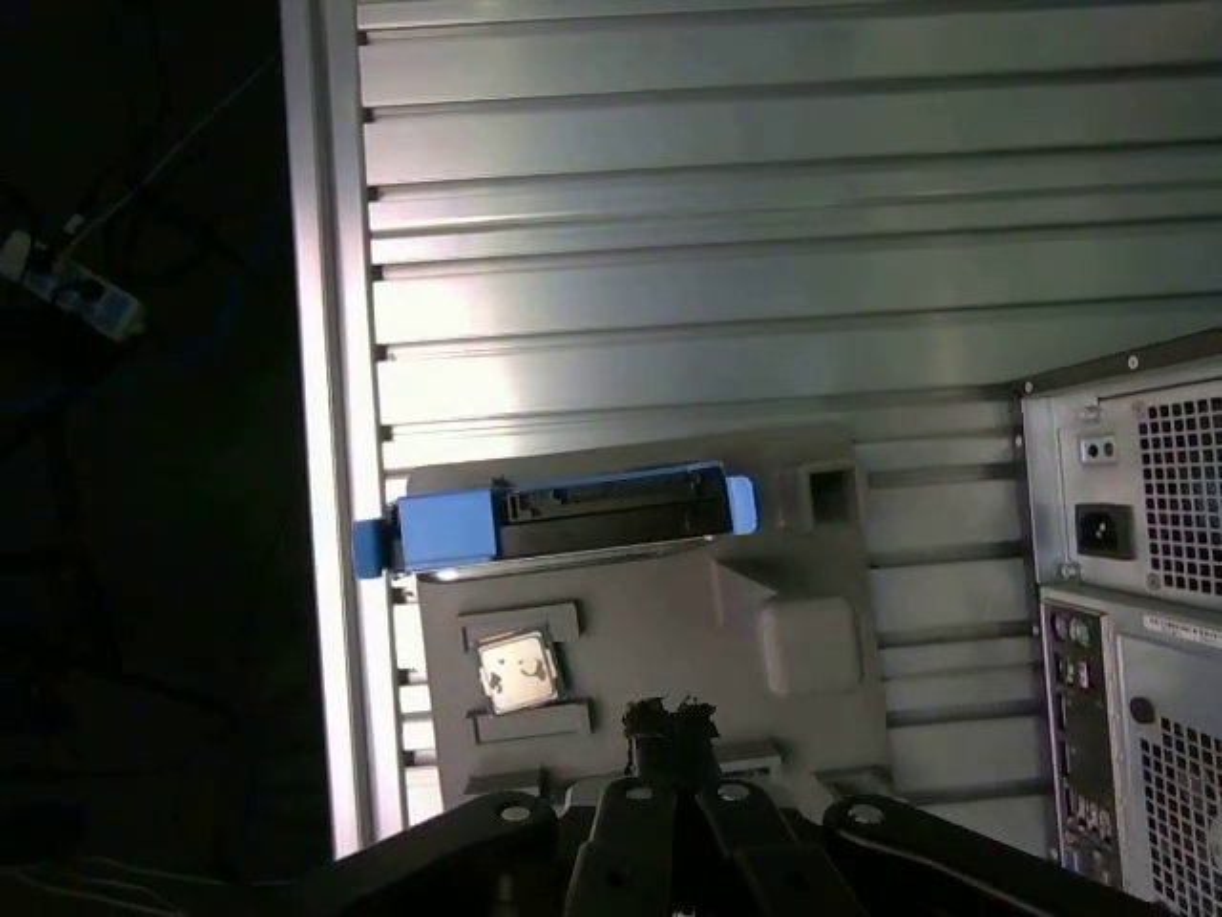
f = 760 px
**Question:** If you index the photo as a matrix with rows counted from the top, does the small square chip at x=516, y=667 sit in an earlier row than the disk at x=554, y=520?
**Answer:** no

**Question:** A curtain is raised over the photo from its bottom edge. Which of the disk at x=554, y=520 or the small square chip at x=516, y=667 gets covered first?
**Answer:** the small square chip

